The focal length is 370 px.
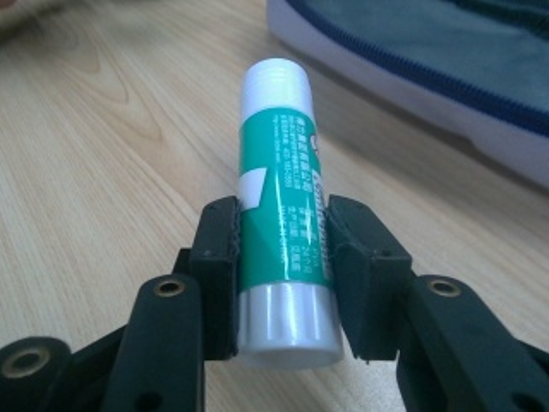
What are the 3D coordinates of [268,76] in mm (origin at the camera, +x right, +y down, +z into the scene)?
(-2, -42, 120)

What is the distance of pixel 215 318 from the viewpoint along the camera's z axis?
7.4 cm

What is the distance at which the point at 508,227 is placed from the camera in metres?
0.14

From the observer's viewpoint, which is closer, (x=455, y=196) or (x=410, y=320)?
(x=410, y=320)

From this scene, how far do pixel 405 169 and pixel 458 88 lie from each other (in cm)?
3.9

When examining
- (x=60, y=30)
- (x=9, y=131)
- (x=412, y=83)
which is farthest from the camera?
(x=60, y=30)

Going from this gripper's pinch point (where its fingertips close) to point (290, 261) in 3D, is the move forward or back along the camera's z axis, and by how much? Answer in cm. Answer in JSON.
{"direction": "back", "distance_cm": 3.2}

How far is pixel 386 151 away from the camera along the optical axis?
0.549ft

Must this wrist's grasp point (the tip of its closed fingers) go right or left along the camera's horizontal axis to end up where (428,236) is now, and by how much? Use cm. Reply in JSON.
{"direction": "right", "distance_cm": 5.5}

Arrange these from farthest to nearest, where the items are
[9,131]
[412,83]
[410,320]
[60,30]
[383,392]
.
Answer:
[60,30], [9,131], [412,83], [383,392], [410,320]

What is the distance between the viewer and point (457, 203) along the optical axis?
0.492 feet

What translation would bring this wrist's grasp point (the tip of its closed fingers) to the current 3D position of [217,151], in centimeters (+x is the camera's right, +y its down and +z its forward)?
(-2.9, -3.2, 6.0)

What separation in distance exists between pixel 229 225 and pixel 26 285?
103mm

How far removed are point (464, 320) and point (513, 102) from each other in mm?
90

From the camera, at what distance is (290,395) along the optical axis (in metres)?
0.11

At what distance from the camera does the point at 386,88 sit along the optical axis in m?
0.16

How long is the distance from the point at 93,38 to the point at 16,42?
2.26 inches

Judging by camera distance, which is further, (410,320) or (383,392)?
(383,392)

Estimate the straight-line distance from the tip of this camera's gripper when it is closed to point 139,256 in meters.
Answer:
0.06

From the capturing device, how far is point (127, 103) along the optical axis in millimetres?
197

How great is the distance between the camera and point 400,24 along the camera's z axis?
211 mm

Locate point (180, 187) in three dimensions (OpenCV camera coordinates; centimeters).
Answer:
(-4.1, -0.8, 16.1)

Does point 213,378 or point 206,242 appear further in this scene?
point 213,378

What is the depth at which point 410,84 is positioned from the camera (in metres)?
0.14

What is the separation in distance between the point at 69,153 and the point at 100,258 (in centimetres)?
6.6

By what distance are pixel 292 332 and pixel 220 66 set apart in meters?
0.18

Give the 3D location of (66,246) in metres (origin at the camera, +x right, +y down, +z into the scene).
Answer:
(-0.085, 0.016, 0.146)
